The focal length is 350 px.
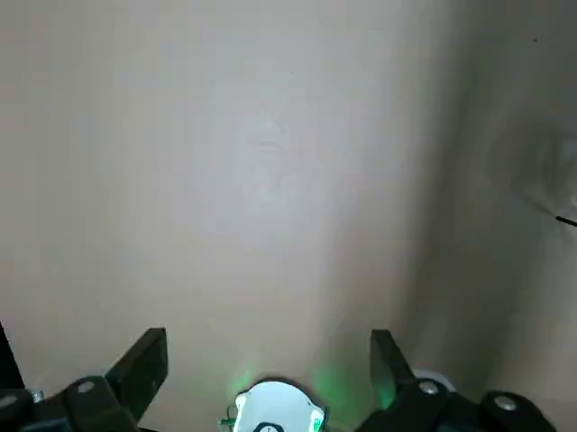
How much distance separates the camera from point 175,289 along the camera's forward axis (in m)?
0.671

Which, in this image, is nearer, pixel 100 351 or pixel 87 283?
pixel 87 283

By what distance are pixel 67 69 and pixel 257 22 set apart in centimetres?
30.9

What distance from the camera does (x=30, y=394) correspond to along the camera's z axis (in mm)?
95

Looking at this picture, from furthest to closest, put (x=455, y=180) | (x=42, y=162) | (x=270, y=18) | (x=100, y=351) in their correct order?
(x=100, y=351), (x=42, y=162), (x=455, y=180), (x=270, y=18)

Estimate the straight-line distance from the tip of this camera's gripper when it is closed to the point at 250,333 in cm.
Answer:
55.9

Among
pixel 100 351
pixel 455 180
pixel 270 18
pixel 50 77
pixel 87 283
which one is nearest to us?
pixel 270 18

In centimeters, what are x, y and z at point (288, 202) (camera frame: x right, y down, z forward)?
(-0.2, -3.0, 55.7)

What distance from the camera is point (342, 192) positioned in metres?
0.535

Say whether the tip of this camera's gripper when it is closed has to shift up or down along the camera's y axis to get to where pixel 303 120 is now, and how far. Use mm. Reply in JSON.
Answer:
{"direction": "up", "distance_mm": 196}

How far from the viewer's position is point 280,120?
508 millimetres

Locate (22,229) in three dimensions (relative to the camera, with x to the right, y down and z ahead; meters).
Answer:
(-0.522, 0.018, 0.677)

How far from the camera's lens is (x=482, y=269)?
54.6 centimetres

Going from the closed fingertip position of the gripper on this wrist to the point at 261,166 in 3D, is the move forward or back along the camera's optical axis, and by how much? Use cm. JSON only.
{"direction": "forward", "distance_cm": 38.5}

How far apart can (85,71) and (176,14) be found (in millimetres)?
175

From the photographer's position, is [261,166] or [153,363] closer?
[153,363]

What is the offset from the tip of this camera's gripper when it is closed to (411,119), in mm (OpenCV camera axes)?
(174, -190, 320)

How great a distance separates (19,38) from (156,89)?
0.224 metres

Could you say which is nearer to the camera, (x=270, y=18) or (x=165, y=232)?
(x=270, y=18)

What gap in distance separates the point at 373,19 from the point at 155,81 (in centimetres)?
31.8

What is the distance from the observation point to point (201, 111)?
522 mm

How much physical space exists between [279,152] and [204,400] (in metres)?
0.606

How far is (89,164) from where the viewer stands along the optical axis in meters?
0.593

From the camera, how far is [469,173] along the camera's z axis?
492mm

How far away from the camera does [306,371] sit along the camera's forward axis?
699mm

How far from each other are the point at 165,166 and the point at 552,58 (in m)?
0.553

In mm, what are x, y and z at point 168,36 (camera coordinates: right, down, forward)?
(-171, -260, 487)
